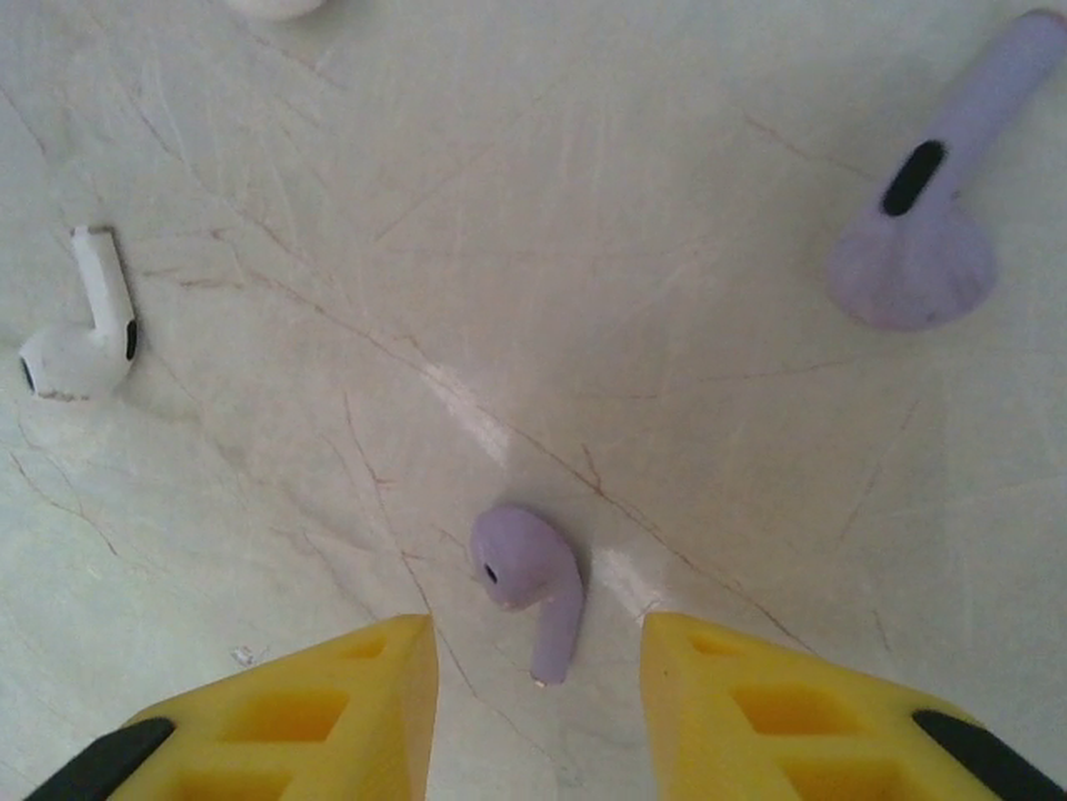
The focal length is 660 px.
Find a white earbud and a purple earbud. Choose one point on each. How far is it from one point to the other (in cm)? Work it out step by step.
White earbud: pixel (72, 362), depth ~ 11.5 cm
Purple earbud: pixel (524, 563), depth ~ 9.9 cm
Offset in the image plane ~ 8.6 cm
Depth offset = 11.5 - 9.9 = 1.6 cm
Straight-line distance = sqrt(offset in the image plane**2 + depth offset**2) = sqrt(8.6**2 + 1.6**2) = 8.7 cm
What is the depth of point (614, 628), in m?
0.107
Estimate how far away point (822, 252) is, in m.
0.080
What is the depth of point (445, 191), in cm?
9.4
